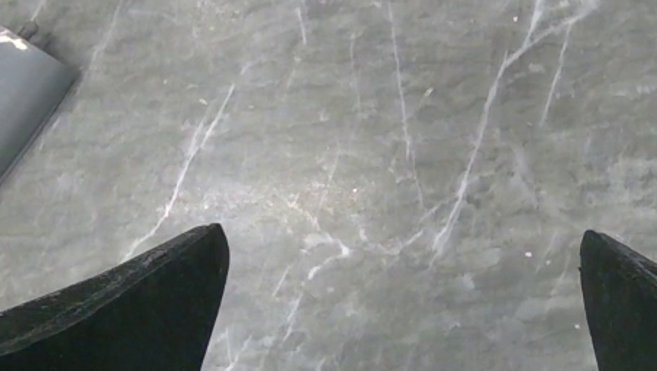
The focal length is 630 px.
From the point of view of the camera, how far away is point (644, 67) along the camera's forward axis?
0.317m

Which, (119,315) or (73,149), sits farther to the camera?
(73,149)

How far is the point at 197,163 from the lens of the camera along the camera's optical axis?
1.081 feet

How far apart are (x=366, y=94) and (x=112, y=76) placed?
129 millimetres

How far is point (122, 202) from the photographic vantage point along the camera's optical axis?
330 millimetres

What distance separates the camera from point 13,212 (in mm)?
334

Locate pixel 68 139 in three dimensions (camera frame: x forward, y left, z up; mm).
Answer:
(335, 127, 23)

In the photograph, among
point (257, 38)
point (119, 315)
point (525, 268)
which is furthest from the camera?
point (257, 38)

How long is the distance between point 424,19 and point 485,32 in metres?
0.033

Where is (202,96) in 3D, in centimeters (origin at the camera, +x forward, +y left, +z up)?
(33.2, 6.3, 4.6)

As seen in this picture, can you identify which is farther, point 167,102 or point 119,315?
point 167,102

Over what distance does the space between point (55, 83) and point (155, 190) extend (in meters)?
0.069

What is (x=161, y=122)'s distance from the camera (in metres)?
0.333

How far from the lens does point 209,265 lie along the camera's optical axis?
0.144m

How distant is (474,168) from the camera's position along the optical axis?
0.319 metres

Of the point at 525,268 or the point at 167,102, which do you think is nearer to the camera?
the point at 525,268

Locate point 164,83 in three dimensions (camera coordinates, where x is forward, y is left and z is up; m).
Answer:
(0.334, 0.082, 0.052)

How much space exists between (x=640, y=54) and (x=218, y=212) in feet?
0.784

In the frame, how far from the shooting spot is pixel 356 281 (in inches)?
12.52

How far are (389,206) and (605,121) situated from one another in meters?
0.124

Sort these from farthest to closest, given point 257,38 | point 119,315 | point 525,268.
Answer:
point 257,38 > point 525,268 > point 119,315

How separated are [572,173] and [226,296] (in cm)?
18.7

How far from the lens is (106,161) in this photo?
33.3 cm
